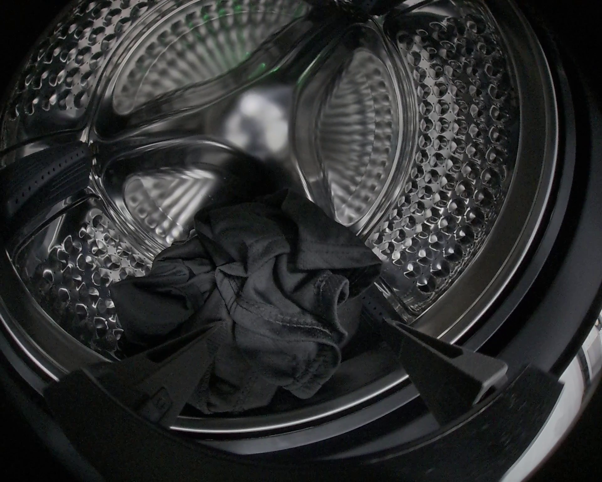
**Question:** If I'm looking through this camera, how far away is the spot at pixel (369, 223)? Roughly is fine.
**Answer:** 28 cm from the camera.

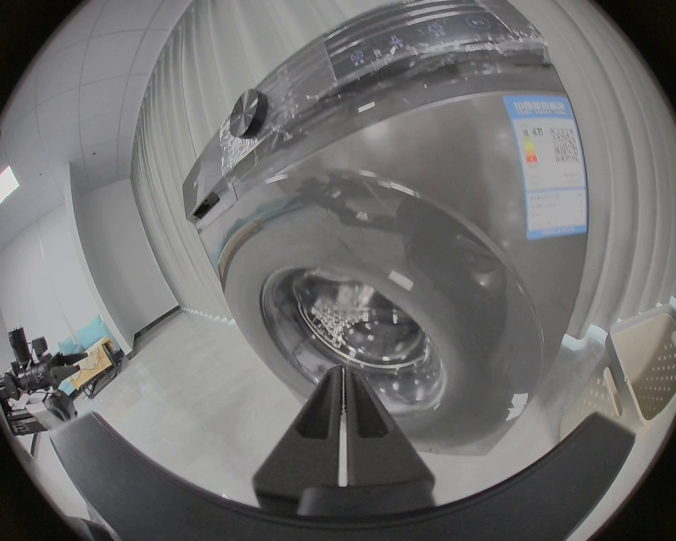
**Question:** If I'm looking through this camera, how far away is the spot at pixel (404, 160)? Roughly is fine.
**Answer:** 13 cm from the camera.

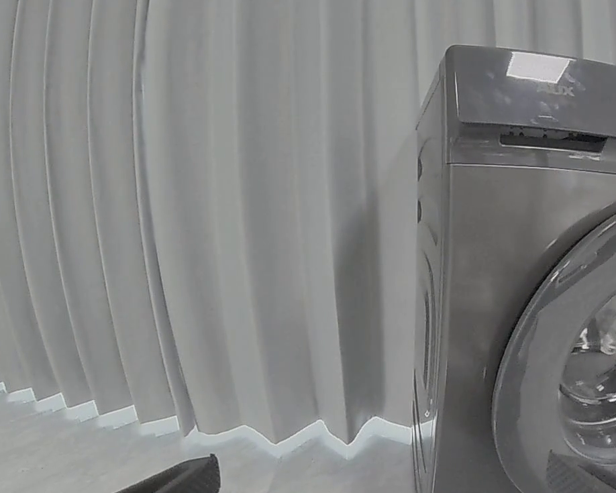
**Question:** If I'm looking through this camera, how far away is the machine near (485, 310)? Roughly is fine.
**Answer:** 34 cm from the camera.

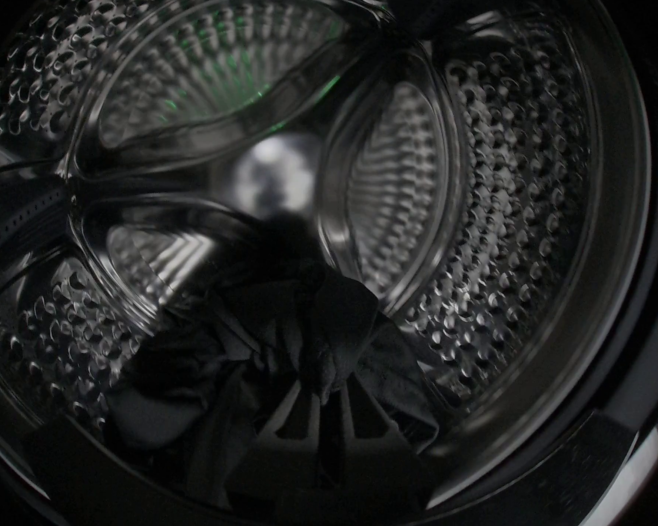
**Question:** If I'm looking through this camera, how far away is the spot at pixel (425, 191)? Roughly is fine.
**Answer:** 24 cm from the camera.

